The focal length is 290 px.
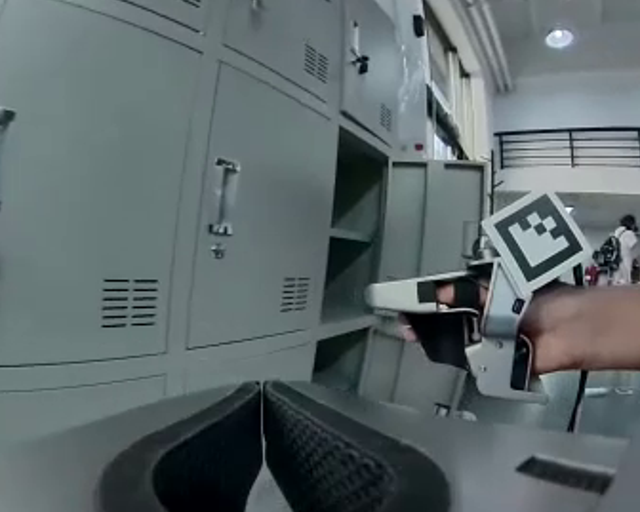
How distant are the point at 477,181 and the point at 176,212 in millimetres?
729

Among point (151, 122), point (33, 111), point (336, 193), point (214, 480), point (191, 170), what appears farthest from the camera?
point (336, 193)

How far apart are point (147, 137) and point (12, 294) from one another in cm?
23.5

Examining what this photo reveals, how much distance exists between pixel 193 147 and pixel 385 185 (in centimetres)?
57.1

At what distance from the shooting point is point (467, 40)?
415.4 cm

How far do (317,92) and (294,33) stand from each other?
12.2 cm

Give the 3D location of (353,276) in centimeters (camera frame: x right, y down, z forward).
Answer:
(10.3, 6.4, 89.3)

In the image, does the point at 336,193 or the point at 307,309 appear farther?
the point at 336,193

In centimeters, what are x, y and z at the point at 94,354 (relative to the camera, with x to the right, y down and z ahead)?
(-25.5, 12.1, 25.9)

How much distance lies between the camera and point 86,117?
22.7 cm

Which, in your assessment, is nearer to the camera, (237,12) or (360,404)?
(360,404)

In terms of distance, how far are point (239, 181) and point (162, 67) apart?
0.190 metres

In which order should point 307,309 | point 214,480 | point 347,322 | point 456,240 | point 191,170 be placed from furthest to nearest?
1. point 456,240
2. point 347,322
3. point 307,309
4. point 191,170
5. point 214,480

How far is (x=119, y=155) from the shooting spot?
0.263 meters

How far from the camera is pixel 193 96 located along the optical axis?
1.070 ft

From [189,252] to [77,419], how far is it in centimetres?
26.0

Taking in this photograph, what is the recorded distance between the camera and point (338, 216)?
3.049 feet

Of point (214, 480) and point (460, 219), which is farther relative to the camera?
point (460, 219)

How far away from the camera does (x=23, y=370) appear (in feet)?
0.638

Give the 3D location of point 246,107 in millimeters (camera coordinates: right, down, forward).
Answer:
(-104, -228, 396)

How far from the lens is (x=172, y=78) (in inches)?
11.76

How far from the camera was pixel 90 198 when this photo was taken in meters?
0.244

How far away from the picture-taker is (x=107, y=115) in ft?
0.804
